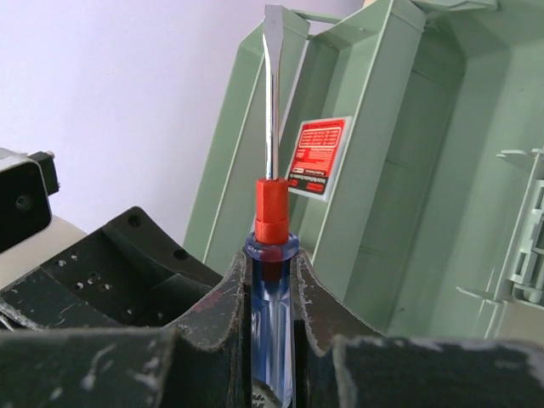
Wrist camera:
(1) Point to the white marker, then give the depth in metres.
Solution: I can't find the white marker in this picture.
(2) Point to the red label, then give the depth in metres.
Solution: (x=319, y=156), 0.371 m
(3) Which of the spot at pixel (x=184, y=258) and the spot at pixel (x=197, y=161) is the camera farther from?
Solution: the spot at pixel (x=197, y=161)
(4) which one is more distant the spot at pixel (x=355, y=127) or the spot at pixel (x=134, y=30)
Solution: the spot at pixel (x=134, y=30)
